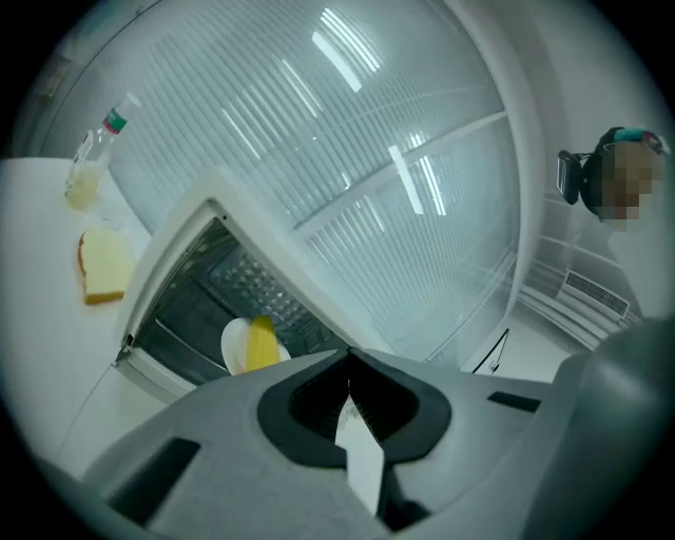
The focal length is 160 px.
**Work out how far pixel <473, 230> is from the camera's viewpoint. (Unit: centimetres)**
57.7 cm

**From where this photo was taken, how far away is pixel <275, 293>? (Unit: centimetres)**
36.7 cm

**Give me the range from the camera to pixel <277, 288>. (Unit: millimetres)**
366 mm

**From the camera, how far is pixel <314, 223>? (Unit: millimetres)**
354 mm

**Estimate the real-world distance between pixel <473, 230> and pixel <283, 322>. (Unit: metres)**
0.825 m

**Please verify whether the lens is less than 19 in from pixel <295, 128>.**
yes

